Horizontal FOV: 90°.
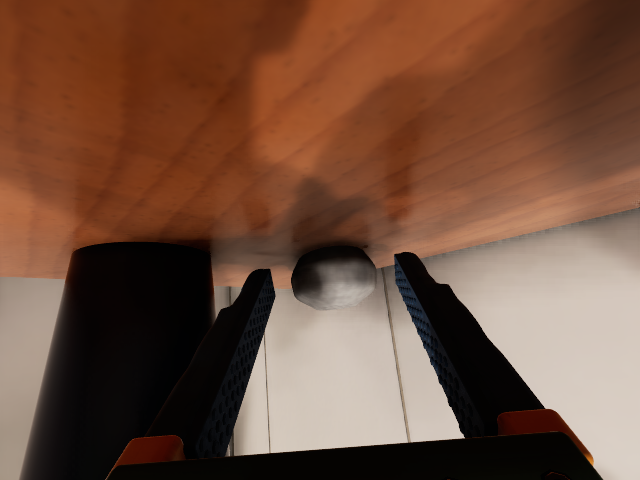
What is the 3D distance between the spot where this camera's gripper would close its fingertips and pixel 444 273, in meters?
0.094

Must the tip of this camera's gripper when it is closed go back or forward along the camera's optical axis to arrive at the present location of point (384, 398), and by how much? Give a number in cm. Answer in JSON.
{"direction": "forward", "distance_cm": 6.8}

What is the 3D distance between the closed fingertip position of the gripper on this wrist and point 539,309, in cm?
12.1

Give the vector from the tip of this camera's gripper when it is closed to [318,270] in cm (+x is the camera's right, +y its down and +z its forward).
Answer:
(-0.8, -0.3, -0.6)

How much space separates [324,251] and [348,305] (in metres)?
0.041

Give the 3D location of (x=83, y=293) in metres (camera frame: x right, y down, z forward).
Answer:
(-0.092, 0.021, 0.123)

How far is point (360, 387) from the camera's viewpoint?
24.9cm

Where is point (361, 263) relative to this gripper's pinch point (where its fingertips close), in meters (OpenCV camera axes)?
(0.015, -0.006, -0.002)

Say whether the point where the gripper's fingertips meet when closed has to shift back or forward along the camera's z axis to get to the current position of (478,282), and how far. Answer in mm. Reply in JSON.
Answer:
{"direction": "forward", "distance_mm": 37}

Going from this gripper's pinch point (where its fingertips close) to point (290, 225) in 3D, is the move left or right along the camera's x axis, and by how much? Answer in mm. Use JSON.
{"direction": "left", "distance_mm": 19}

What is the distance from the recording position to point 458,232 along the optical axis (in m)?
0.169

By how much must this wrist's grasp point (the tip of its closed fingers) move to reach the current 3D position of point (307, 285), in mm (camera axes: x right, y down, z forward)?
(-14, 5, 0)

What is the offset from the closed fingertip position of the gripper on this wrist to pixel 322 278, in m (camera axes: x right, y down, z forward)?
(-0.006, 0.001, -0.007)

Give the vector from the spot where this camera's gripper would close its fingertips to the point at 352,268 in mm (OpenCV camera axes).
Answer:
(9, -4, -7)

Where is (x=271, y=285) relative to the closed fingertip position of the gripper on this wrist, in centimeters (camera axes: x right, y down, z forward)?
(-3.2, 0.5, -0.4)

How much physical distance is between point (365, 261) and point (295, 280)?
41mm

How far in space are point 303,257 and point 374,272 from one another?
0.041 metres

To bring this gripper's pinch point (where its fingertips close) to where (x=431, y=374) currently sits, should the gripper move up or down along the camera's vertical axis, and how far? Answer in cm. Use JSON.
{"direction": "down", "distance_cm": 7.2}

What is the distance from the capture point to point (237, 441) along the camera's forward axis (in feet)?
1.104

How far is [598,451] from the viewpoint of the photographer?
0.514 feet
